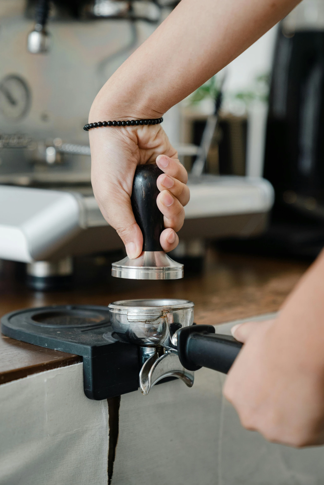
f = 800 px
Q: Does the coffee tamper at pixel (150,232) measure wider than 0.11 m across?
A: No.
Q: Does the portafilter measure wider than 0.04 m across?
A: Yes.
Q: Can you tell how far the portafilter is from the camera?
A: Roughly 0.616 m.
Q: larger object among the coffee tamper at pixel (150,232) and the black beaded bracelet?
A: The coffee tamper.
